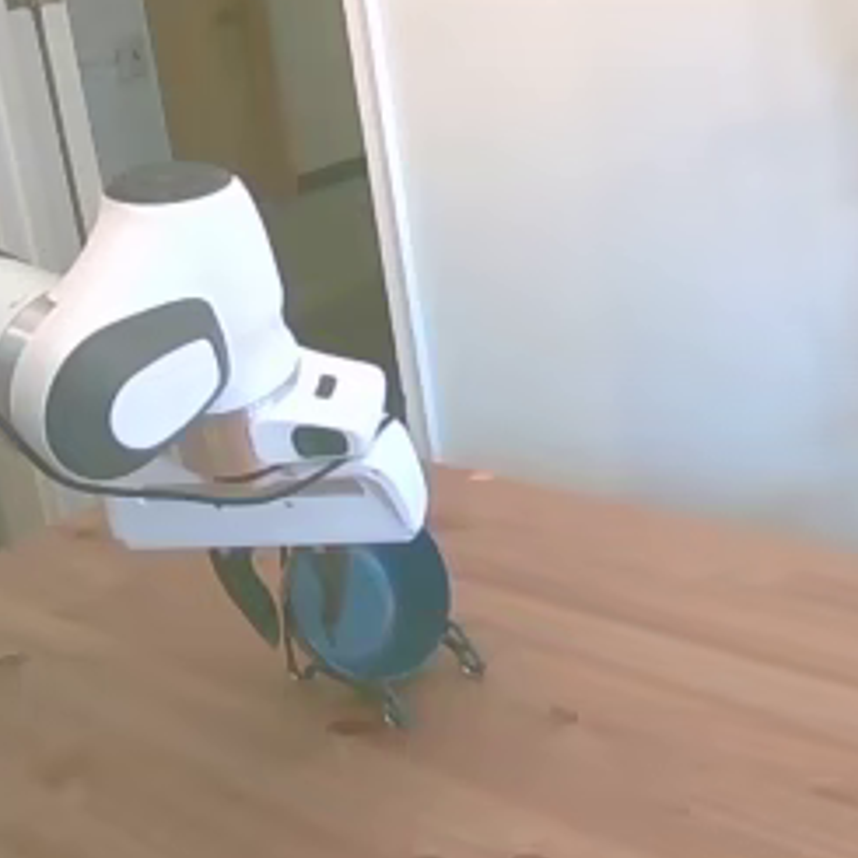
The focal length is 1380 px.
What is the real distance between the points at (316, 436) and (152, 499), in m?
0.133
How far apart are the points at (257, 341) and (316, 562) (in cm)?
17.7
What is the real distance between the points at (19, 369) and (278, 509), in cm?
21.1
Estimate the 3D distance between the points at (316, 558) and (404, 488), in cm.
9.3
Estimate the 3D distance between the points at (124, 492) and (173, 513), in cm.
3.2
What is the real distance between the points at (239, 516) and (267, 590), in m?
0.086
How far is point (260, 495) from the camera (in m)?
0.832
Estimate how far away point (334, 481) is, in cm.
82.2
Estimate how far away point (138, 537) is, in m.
0.863
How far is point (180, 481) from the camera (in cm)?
83.7
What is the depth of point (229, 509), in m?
0.841
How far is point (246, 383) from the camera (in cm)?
76.8
